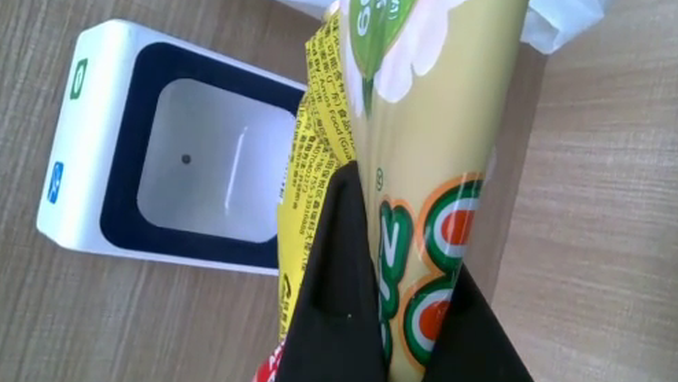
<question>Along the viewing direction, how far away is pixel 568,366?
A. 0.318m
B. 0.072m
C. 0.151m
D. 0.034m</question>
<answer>A. 0.318m</answer>
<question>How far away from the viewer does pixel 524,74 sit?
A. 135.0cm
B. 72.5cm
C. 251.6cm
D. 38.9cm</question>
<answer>D. 38.9cm</answer>
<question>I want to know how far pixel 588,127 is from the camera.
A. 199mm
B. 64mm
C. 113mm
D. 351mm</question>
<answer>D. 351mm</answer>
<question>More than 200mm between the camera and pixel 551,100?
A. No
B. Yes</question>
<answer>B. Yes</answer>
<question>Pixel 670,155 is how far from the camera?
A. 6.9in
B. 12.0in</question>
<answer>B. 12.0in</answer>
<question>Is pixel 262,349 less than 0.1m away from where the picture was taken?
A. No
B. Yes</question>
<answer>A. No</answer>
